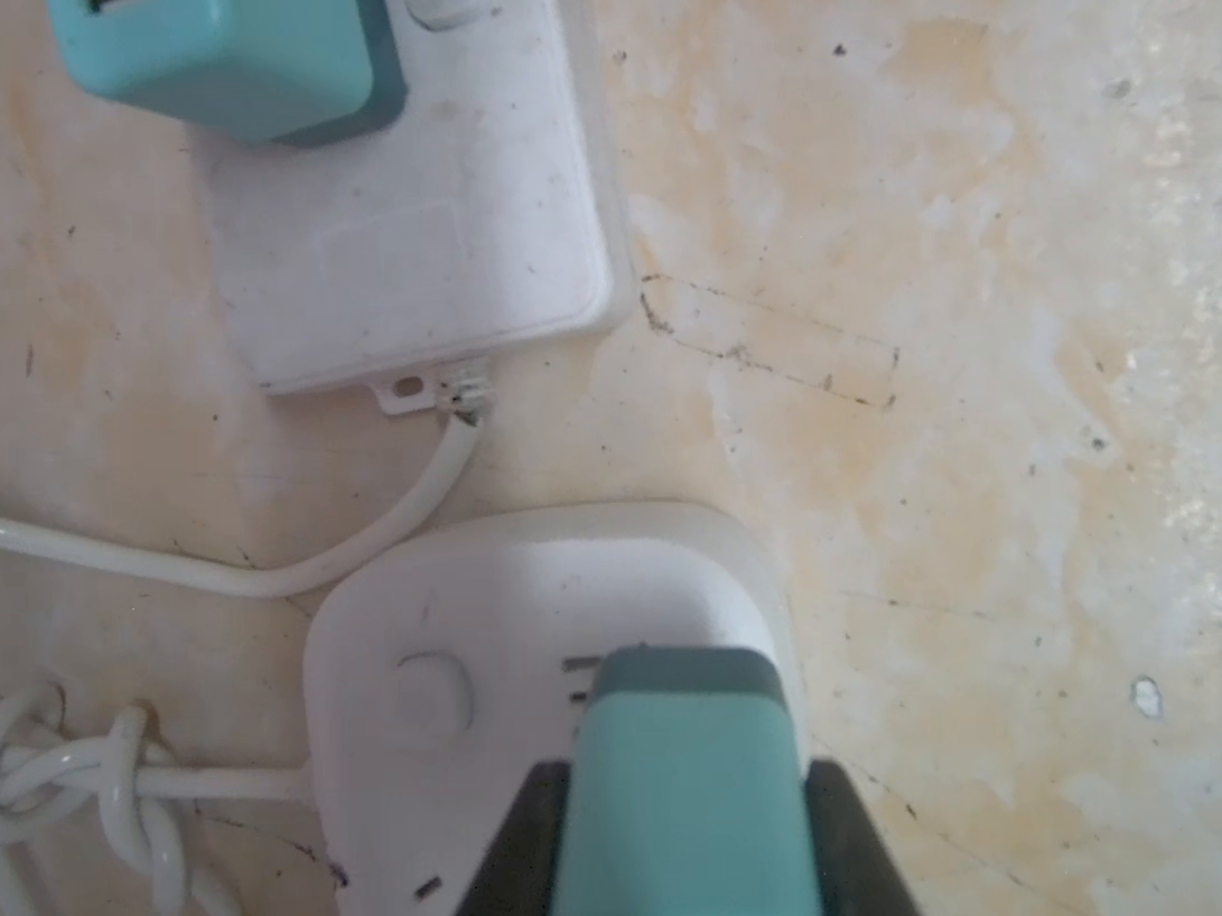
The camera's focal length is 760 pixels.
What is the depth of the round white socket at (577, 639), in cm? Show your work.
Actual size: about 10.2 cm
Opposite edges: (324, 830), (735, 521)
Size in pixels = sqrt((735 - 324)^2 + (830 - 521)^2) = 514 px
Distance from the camera = focal length * actual size / size in pixels = 760 * 10.2 / 514 = 15.1 cm
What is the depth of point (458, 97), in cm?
13.5
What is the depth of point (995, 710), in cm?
15.7
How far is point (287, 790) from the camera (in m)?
0.169
